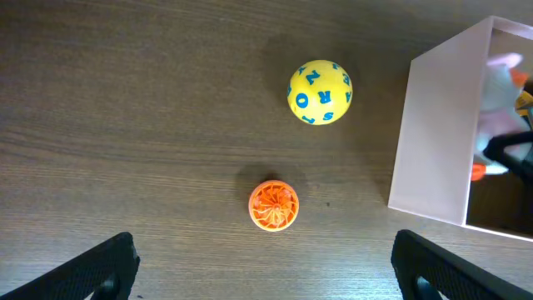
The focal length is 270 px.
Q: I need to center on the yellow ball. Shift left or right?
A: Right
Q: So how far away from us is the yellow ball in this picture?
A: 9.9 inches
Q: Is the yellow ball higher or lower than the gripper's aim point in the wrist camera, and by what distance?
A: 0.4 inches up
